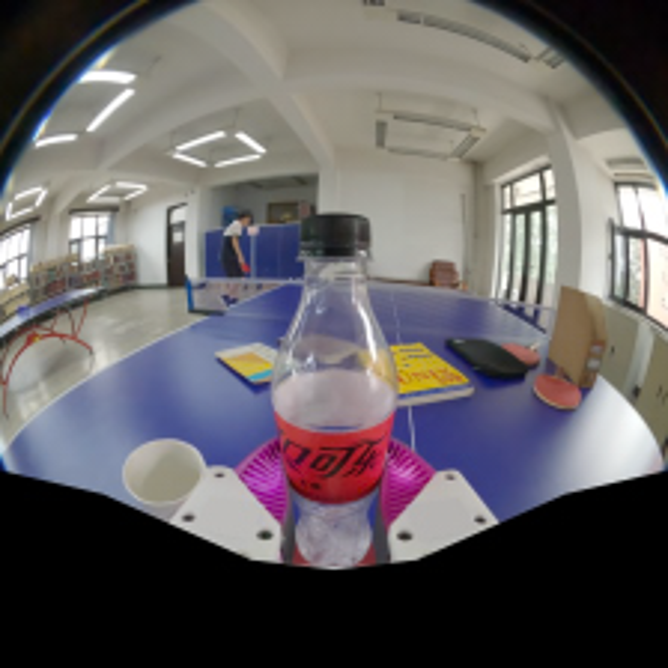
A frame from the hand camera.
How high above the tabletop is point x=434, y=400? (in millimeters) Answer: 0 millimetres
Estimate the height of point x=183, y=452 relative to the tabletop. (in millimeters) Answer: 83 millimetres
